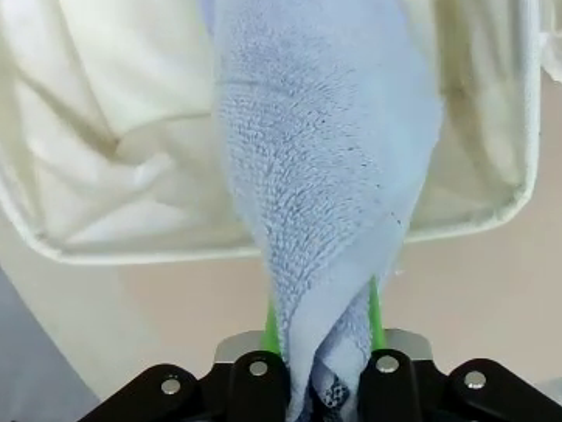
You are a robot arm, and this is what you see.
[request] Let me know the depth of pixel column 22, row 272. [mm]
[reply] 1824 mm
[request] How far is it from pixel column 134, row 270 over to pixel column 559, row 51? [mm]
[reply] 384 mm
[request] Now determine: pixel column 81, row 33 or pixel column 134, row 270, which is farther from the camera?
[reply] Pixel column 134, row 270
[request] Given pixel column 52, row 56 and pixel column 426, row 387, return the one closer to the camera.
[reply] Pixel column 426, row 387
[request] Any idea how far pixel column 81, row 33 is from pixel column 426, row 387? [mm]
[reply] 324 mm
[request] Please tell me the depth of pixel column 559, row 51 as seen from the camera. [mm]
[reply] 297 mm
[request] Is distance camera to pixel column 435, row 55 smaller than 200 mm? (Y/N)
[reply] N
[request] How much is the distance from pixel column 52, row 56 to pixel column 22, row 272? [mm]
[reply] 1694 mm
